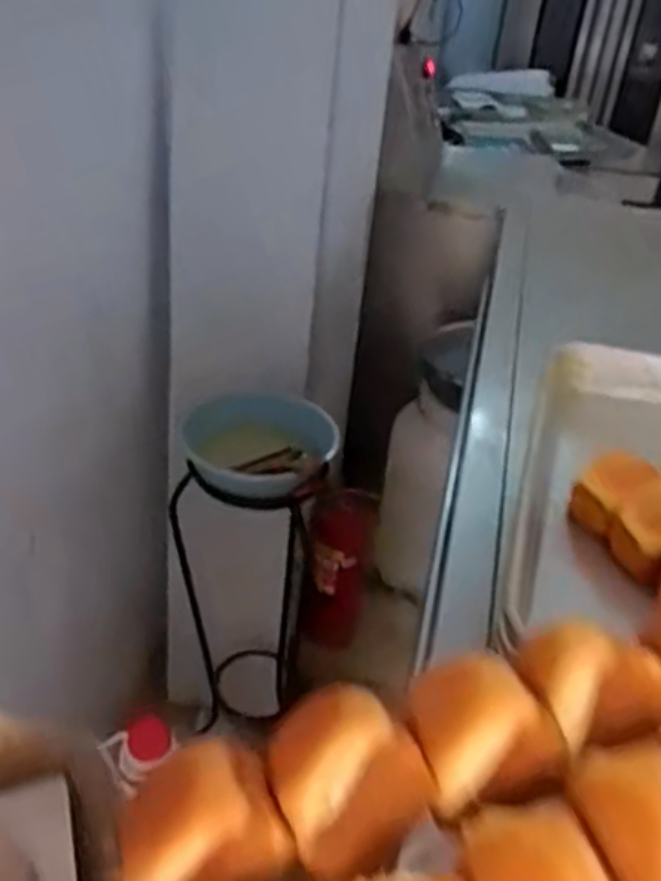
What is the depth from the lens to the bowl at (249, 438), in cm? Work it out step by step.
Edge pixels: (180, 438), (340, 438)
True span across the line of sight: about 25.0 cm
Span in the image = 340 - 180 = 160 px
Focal length: about 830 px
Depth = focal length * true span / span in the image = 830 * 25.0 / 160 = 129.7 cm
